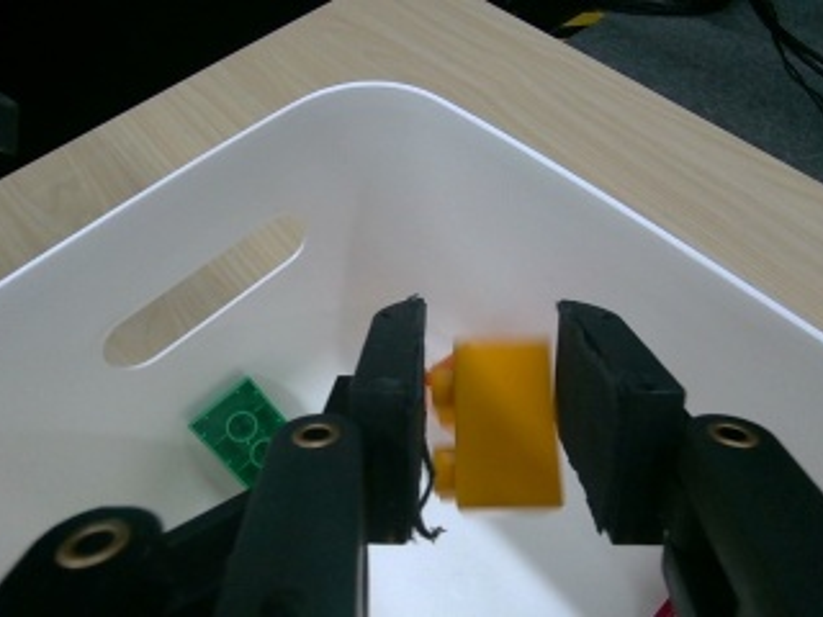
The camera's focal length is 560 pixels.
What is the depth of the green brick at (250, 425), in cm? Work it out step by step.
True span ≈ 3.1 cm
Edge pixels: (219, 456), (273, 405)
Span in pixels = √((273 − 219)² + (456 − 405)²) = 74 px
Distance from the camera = focal length × true span ÷ span in pixels = 560 × 3.1 ÷ 74 = 23.5 cm
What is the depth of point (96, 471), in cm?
20.1
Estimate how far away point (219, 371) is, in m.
0.232
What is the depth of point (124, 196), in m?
0.370
